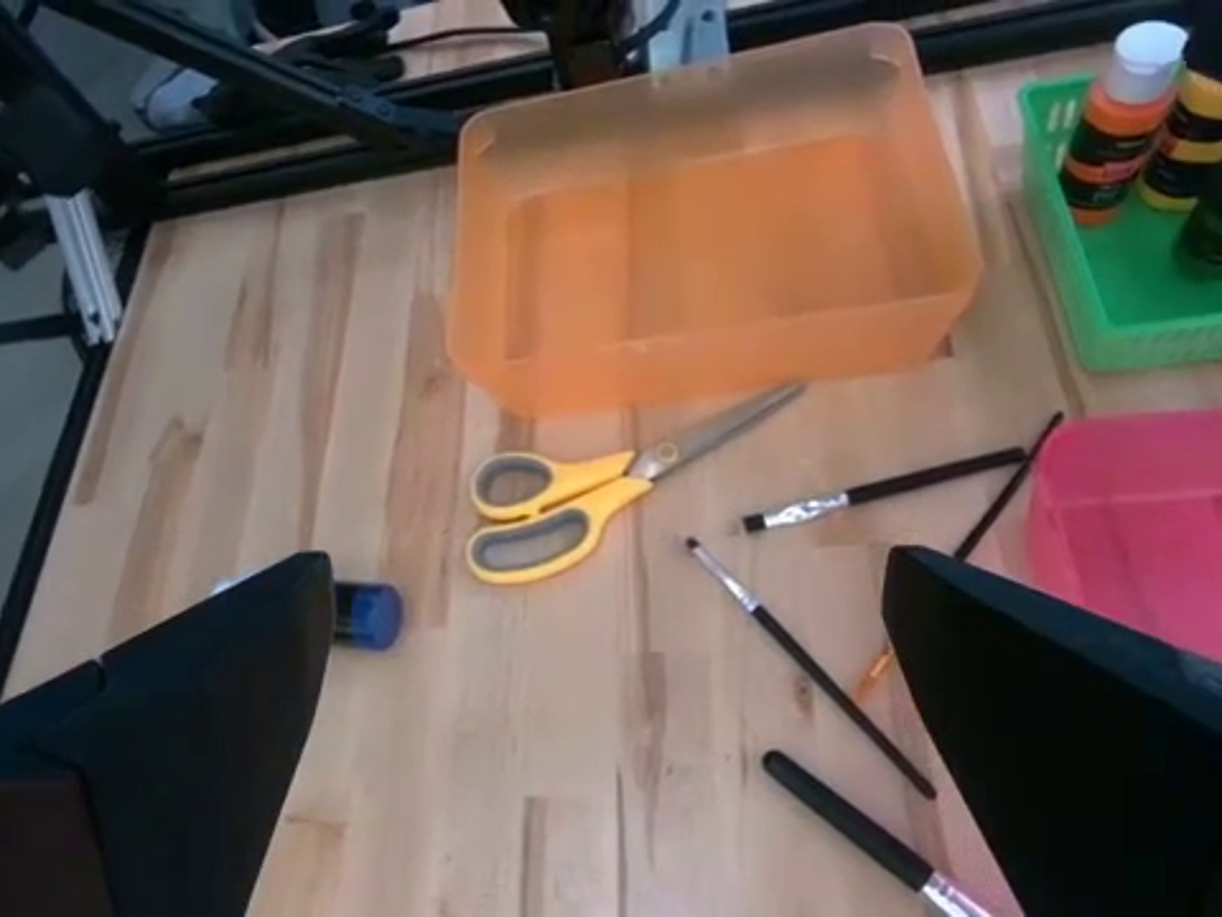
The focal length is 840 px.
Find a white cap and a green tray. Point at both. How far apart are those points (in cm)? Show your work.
White cap: pixel (1141, 77), depth: about 35.5 cm
Green tray: pixel (1146, 340), depth: about 35.4 cm
Gap across the image: about 11.3 cm
Depth gap = 35.5 - 35.4 = 0.1 cm
Distance = sqrt(gap across the image^2 + depth gap^2) = sqrt(11.3^2 + 0.1^2) = 11.3 cm
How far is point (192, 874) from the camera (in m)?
0.072
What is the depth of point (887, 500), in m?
0.396
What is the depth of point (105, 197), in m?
0.611
